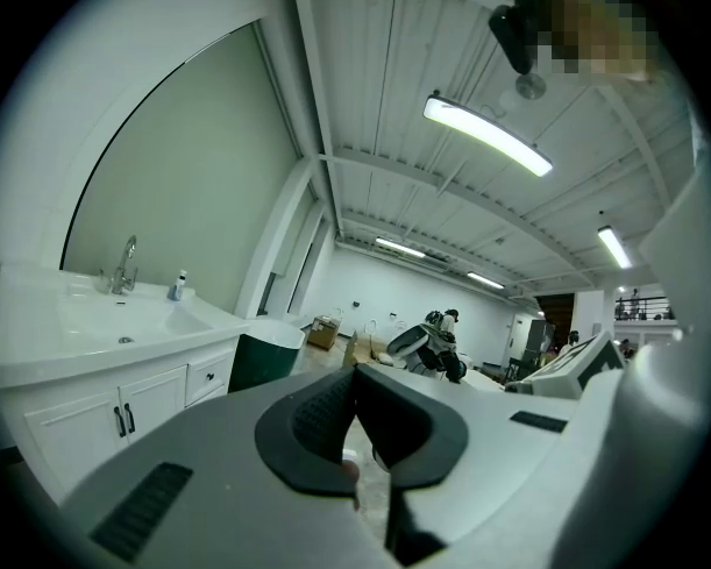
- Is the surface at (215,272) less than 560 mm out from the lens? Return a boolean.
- False
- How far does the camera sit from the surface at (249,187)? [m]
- Approximately 1.252 m
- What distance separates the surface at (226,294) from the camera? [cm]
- Approximately 141.8 cm
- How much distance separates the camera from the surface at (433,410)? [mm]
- Approximately 57 mm
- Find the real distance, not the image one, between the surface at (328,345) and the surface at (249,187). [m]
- Approximately 2.834 m
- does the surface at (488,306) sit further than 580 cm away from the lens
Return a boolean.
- False
